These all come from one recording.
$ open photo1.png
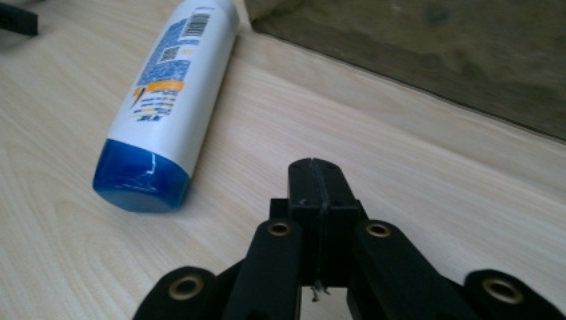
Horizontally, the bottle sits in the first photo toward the left.
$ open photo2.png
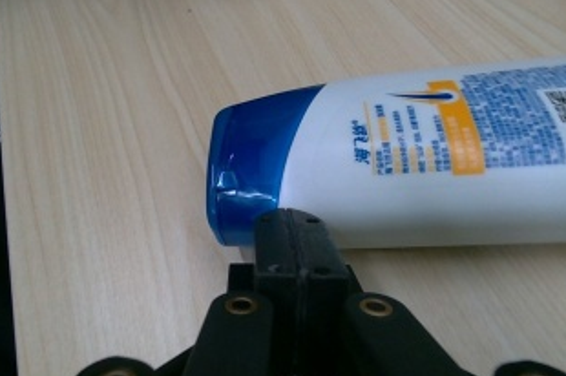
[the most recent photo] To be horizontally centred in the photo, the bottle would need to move left.
